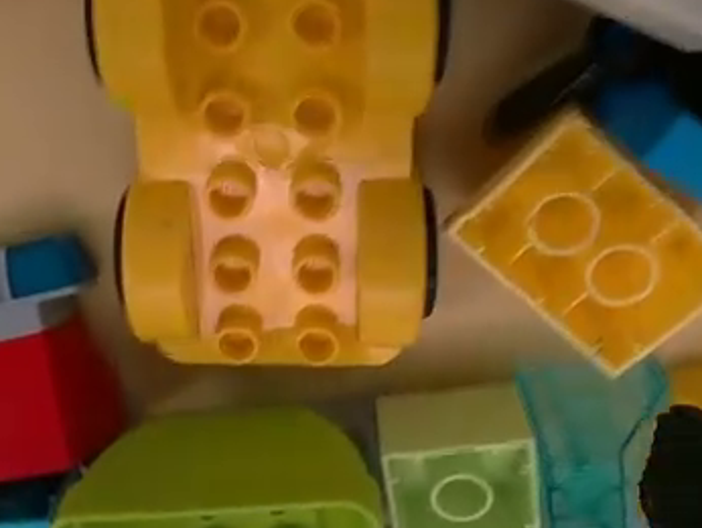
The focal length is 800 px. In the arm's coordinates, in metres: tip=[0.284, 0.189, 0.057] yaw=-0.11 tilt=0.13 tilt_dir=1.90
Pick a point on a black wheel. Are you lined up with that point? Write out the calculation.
Black wheel: at (431, 202)
Going straight down, the gripper lands at: (285, 238)
Offset right in the image ≈ 0.027 m
Offset up in the image ≈ 0.007 m
Image right, in the arm's axes = (cos(yaw), sin(yaw)) = (cos(-0.11), sin(-0.11)) = (0.994, -0.110)
Image up, in the arm's axes = (-sin(yaw), cos(yaw)) = (0.110, 0.994)
Move = offset right × image right + offset up × image up = 0.027 × (0.994, -0.110) + 0.007 × (0.110, 0.994) = (0.028, 0.004) m
Target = tip + move = (0.284, 0.189) + (0.028, 0.004) = (0.312, 0.193) m
Length of the move = √(0.028² + 0.004²) = 0.028 m
Lined up (within 0.02 m)? 0.028 ≥ 0.02, so no
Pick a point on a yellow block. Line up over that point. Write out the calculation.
Yellow block: at (575, 230)
Going straight down, the gripper lands at: (285, 238)
Offset right in the image ≈ 0.054 m
Offset up in the image ≈ 0.003 m
Image right, in the arm's axes = (cos(yaw), sin(yaw)) = (cos(-0.11), sin(-0.11)) = (0.994, -0.110)
Image up, in the arm's axes = (-sin(yaw), cos(yaw)) = (0.110, 0.994)
Move = offset right × image right + offset up × image up = 0.054 × (0.994, -0.110) + 0.003 × (0.110, 0.994) = (0.054, -0.003) m
Target = tip + move = (0.284, 0.189) + (0.054, -0.003) = (0.338, 0.186) m
Length of the move = √(0.054² + (-0.003)²) = 0.054 m
Already lined up (within 0.02 m)? 0.054 ≥ 0.02, so no
